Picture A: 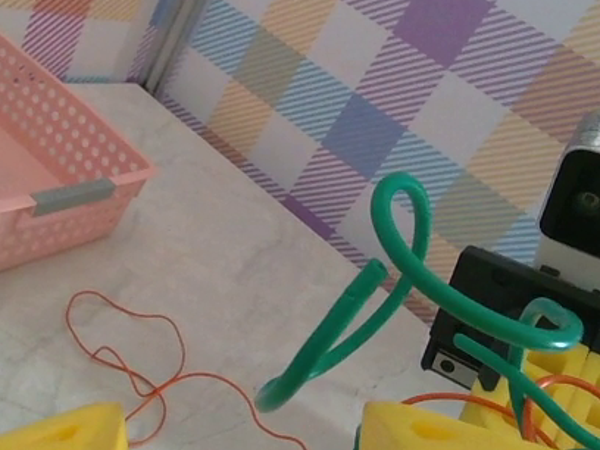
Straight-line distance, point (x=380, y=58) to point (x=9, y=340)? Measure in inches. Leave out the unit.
22.7
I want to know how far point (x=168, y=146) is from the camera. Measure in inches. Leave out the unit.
29.0
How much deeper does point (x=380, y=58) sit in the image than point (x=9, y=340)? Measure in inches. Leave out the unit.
15.4
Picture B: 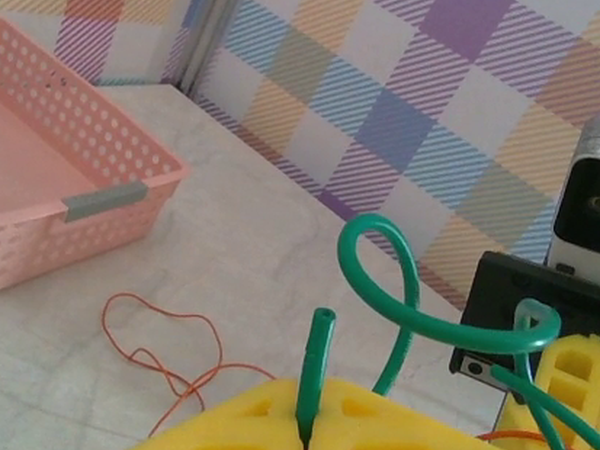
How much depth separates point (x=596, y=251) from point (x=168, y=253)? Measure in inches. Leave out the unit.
13.3
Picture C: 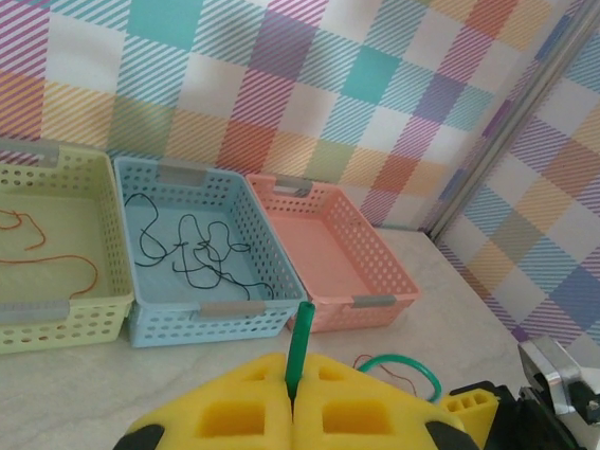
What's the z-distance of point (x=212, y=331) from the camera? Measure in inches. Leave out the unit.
19.4
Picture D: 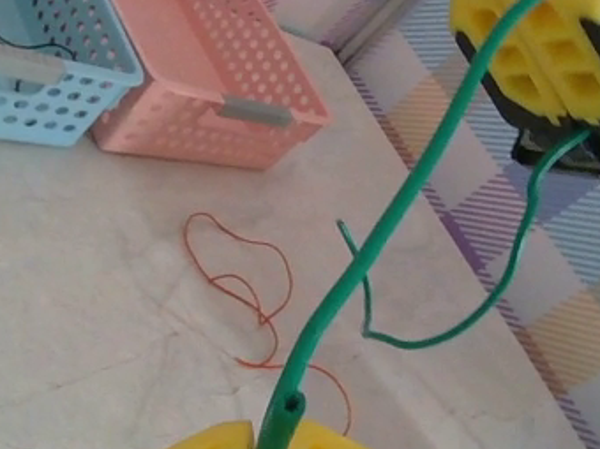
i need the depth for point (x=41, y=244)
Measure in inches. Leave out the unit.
16.3
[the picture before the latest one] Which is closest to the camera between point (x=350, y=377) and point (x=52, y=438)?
point (x=350, y=377)
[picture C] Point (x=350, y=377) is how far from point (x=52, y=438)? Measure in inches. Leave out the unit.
15.8
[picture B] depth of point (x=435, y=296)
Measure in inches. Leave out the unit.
28.3
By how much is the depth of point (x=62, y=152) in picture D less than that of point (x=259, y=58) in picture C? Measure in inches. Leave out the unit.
5.9
